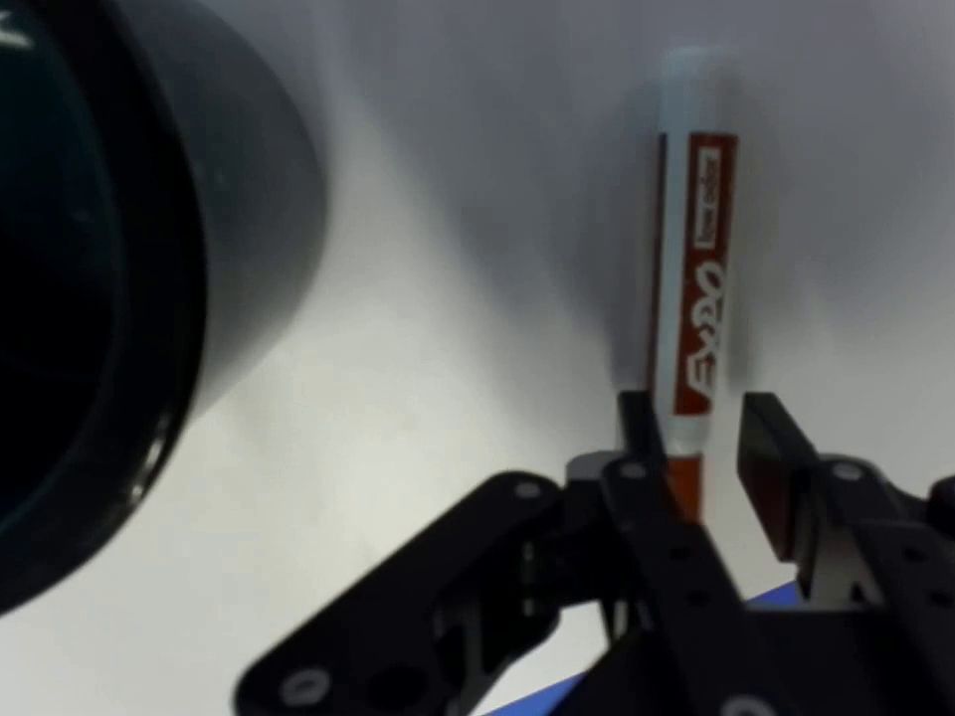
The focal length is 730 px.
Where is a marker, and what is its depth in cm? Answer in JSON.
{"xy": [699, 78], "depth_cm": 16.6}
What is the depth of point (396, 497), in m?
0.191
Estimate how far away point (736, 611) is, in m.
0.086
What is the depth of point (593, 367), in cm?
18.7
